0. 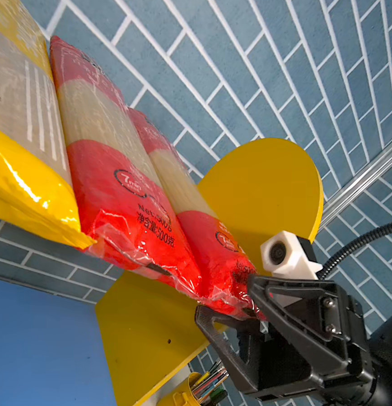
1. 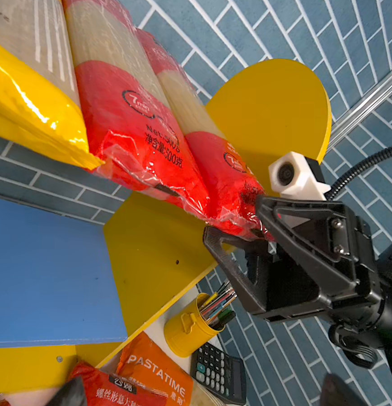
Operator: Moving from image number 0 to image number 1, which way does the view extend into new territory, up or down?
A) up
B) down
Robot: B)
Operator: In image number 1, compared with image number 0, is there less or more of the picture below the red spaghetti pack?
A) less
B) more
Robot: B)
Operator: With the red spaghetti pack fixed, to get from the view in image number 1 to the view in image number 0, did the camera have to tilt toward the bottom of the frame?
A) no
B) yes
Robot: A)
